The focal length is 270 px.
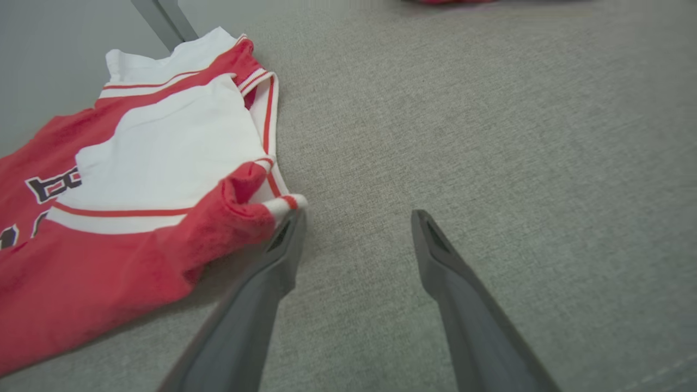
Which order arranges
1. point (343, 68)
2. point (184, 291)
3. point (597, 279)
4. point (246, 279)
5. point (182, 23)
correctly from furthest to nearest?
point (182, 23)
point (343, 68)
point (184, 291)
point (597, 279)
point (246, 279)

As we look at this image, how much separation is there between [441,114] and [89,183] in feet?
0.755

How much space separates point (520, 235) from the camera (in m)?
0.111

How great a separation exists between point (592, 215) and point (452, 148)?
2.53 inches

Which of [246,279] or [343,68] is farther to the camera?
[343,68]

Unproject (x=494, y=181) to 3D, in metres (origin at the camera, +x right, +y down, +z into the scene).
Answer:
(0.067, -0.007, 0.125)

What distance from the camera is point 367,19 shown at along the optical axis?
0.757 feet

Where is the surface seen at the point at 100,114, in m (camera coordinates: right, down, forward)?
(-0.216, -0.071, 0.225)

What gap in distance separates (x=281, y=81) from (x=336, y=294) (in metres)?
0.162

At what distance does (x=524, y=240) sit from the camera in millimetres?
110

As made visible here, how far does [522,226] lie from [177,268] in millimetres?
152

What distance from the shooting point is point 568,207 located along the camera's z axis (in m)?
0.111

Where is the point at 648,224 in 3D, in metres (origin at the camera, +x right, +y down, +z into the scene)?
(0.118, 0.011, 0.101)

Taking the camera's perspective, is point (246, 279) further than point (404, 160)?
No

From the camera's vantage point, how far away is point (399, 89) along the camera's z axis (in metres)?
0.168

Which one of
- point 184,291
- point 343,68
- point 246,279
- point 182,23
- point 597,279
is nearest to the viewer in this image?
point 246,279

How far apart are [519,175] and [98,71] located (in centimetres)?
83.6

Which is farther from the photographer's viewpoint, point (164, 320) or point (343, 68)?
point (343, 68)

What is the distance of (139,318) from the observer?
0.424ft

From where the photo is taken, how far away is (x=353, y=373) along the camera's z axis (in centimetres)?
10.1

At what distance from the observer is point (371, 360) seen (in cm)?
10.2

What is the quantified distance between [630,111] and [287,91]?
0.197m

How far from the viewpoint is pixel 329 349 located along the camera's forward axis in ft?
0.350
